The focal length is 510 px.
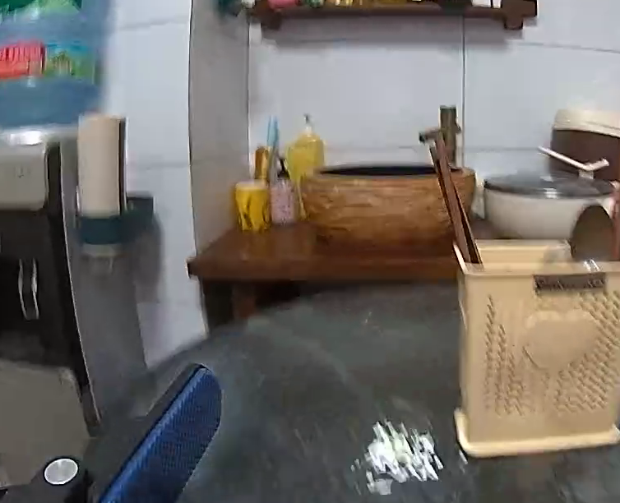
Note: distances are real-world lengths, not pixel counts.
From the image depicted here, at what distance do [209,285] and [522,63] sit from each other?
98.6cm

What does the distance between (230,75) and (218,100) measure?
0.364ft

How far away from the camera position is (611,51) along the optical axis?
1.150m

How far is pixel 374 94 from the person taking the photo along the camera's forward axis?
1.302m

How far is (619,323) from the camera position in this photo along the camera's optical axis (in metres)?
0.310

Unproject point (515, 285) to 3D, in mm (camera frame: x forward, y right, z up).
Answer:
(316, 136, -24)

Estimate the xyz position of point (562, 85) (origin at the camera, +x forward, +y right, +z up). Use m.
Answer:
(1.203, 0.680, 0.457)

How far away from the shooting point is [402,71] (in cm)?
127.5

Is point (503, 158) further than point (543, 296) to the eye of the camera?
Yes

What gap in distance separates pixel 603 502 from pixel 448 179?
0.894ft

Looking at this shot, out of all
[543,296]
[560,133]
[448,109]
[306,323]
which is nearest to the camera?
[543,296]

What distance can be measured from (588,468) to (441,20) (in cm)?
121.1

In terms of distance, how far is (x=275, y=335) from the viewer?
623 mm

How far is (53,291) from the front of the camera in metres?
0.831

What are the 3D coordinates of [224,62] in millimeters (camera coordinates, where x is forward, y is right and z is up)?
(1168, -224, 454)

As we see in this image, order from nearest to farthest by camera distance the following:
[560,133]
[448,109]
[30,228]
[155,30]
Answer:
1. [30,228]
2. [155,30]
3. [560,133]
4. [448,109]

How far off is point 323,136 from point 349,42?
269mm

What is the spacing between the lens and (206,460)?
383 mm

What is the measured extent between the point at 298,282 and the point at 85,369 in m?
0.474

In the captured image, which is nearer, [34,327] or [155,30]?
[34,327]

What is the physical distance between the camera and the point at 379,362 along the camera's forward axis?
0.540 m

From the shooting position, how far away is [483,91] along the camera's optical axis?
124.9cm
